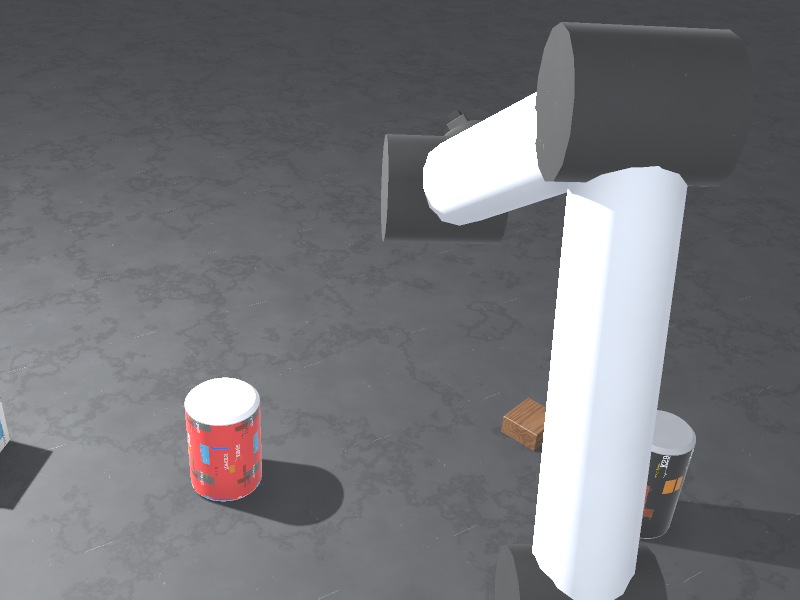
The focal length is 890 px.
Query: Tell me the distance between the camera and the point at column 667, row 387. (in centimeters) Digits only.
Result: 113
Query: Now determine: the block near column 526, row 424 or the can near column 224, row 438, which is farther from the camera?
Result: block
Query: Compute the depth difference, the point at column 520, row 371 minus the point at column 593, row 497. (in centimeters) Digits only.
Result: 59
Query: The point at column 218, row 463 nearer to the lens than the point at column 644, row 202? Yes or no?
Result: no
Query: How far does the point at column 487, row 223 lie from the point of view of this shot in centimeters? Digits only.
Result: 72
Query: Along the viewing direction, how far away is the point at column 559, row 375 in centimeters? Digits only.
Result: 55
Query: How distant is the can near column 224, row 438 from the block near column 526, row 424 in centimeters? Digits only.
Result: 35
